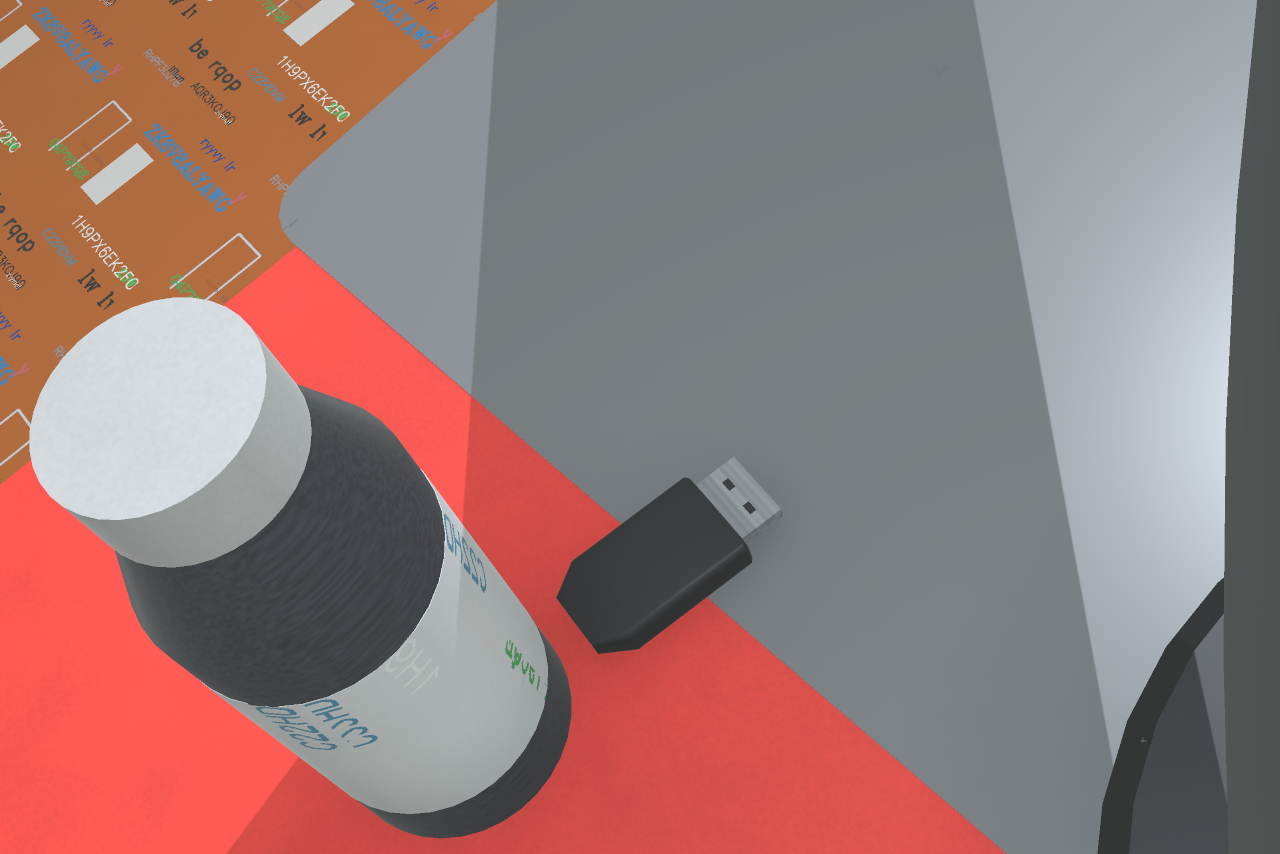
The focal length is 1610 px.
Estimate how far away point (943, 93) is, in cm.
32.4
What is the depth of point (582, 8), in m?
0.359
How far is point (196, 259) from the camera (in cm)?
146.7
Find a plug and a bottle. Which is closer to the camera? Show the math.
Plug: pixel (666, 558), depth ≈ 27.9 cm
Bottle: pixel (303, 567), depth ≈ 19.8 cm
Compare the depths: 19.8 < 27.9
Closer to the camera: bottle
